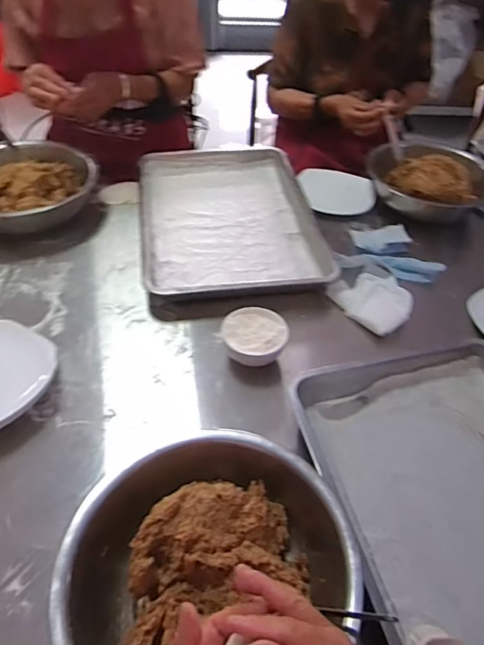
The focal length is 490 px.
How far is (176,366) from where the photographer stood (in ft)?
2.386

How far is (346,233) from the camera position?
3.103 ft

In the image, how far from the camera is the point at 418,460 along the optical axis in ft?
2.013

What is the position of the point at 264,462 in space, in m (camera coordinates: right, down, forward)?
(0.027, 0.162, 0.562)

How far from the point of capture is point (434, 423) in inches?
25.57

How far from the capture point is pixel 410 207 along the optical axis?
3.134 feet

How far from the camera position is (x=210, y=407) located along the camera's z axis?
27.04 inches

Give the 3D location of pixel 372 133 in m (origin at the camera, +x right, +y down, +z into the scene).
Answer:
(0.294, -0.424, 1.066)

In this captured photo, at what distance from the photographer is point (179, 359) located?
73.7 cm

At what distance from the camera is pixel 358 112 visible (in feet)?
3.526

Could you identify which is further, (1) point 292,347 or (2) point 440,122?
(2) point 440,122

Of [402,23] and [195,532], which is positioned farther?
[402,23]

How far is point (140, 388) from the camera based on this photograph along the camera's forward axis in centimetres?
69.6

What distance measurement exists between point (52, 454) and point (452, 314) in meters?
0.652

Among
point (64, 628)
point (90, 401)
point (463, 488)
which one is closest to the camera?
point (64, 628)

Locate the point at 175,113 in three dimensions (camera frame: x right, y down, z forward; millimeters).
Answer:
(-157, -499, 1158)

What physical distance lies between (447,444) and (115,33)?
1008mm

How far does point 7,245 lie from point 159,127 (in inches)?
18.37

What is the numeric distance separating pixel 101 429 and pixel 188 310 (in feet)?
0.801

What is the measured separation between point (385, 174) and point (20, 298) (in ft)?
2.560

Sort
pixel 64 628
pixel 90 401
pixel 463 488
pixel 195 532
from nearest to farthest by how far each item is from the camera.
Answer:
1. pixel 64 628
2. pixel 195 532
3. pixel 463 488
4. pixel 90 401

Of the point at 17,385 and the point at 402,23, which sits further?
the point at 402,23

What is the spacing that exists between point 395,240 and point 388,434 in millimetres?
408
